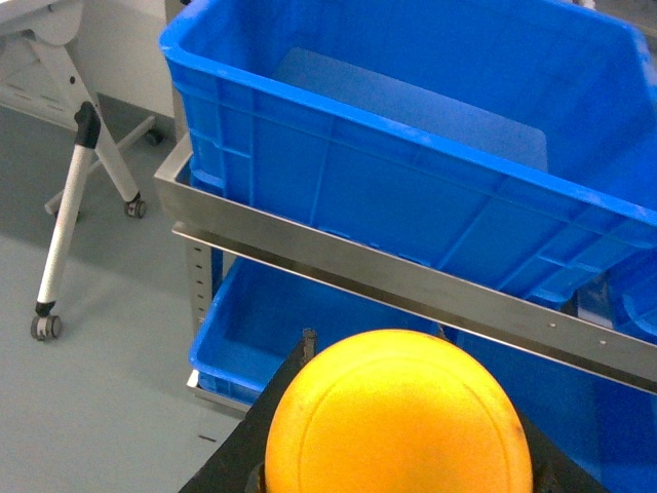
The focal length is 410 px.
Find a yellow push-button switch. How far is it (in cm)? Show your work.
Pixel: (397, 415)
Endpoints: (275, 411), (515, 411)
Size in the image = 515 - 275 = 240 px
Real size ~ 4.0 cm
Depth = focal length * real size / size in the image = 410 * 4.0 / 240 = 6.8 cm
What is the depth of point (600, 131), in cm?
45.6
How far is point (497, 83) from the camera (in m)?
0.555
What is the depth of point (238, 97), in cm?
30.5
